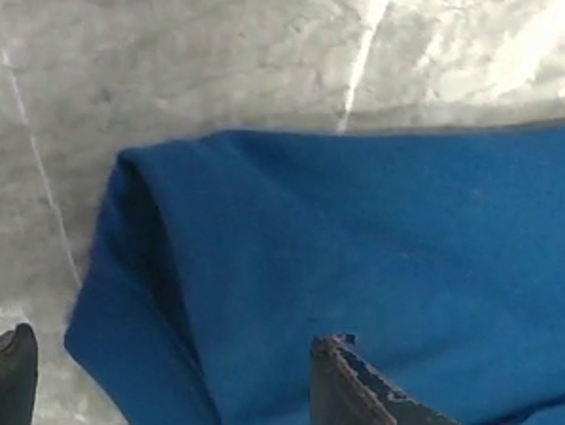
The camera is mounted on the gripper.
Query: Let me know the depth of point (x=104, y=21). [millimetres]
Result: 162 millimetres
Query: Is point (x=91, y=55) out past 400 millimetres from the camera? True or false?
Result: False
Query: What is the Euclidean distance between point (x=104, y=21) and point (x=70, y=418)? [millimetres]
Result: 101 millimetres
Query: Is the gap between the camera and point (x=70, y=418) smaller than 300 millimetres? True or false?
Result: True
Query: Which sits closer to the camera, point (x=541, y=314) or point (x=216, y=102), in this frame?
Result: Point (x=216, y=102)
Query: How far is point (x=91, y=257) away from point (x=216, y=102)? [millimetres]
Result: 48 millimetres
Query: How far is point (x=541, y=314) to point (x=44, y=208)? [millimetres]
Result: 138 millimetres
